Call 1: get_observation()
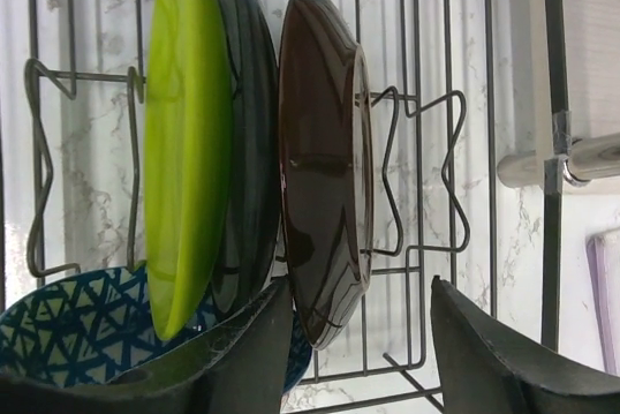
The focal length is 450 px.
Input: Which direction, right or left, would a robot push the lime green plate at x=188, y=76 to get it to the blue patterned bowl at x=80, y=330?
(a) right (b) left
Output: b
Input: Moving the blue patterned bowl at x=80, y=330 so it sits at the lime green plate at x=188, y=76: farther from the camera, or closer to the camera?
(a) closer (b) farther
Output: a
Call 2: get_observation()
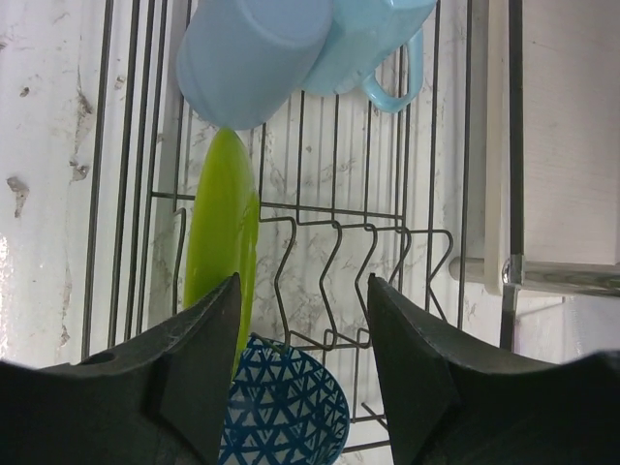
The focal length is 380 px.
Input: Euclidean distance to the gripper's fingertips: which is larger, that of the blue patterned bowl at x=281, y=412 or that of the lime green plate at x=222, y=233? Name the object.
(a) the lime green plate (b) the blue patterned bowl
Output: b
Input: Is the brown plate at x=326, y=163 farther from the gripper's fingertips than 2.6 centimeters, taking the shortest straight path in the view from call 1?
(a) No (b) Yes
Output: b
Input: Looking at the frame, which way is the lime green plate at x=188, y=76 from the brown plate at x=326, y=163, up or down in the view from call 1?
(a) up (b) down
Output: a
